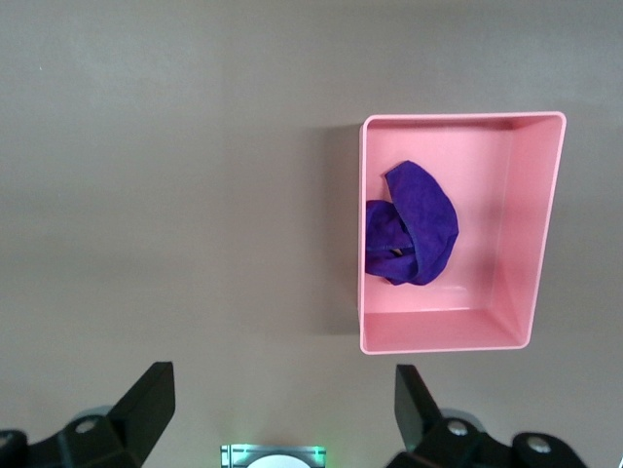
Depth to the cloth at pixel (x=415, y=226), please.
Answer: 52.6cm
Depth of the spot at (x=178, y=186) from the viewer?
Answer: 55.5cm
Range to the spot at (x=526, y=324)?
Answer: 53.2cm
which is nearer, the pink bin at pixel (x=540, y=224) or the spot at (x=560, y=389)
Answer: the pink bin at pixel (x=540, y=224)
Depth of the spot at (x=243, y=123) from the viewer?
Answer: 53.1cm
